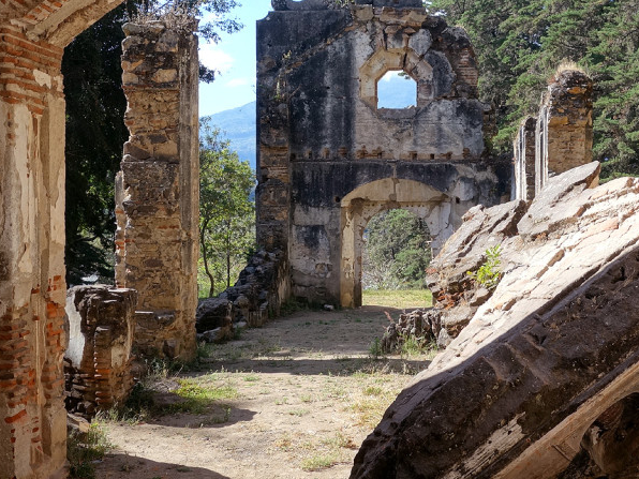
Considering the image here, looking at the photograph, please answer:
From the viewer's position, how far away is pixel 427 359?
985 cm

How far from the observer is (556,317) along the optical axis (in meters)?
4.69

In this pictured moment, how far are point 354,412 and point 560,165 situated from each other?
770 centimetres

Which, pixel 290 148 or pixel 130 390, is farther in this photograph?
pixel 290 148

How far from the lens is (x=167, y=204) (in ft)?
33.7

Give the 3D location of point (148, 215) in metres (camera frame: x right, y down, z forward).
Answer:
(-2.29, -0.33, 10.30)

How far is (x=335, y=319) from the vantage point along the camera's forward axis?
1548 centimetres

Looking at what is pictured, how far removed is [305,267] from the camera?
688 inches

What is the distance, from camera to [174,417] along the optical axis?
776 cm

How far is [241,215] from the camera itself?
59.9 ft

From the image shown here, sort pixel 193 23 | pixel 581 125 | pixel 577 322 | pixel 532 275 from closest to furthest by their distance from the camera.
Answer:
pixel 577 322
pixel 532 275
pixel 193 23
pixel 581 125

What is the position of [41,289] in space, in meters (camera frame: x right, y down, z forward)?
(-1.96, 0.35, 5.53)

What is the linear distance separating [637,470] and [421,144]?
12.7m

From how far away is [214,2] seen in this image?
1888 centimetres

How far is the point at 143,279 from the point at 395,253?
22.9m

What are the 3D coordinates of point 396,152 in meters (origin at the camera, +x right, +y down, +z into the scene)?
(1.79, -2.02, 17.23)

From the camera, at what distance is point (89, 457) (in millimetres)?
6347

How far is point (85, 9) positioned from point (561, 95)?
984 cm

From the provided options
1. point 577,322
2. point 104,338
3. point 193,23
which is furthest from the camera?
point 193,23

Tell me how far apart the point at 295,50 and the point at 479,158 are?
5121mm

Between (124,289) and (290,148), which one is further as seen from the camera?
(290,148)

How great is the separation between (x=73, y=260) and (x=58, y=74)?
36.8ft

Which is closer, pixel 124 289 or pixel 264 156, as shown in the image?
pixel 124 289
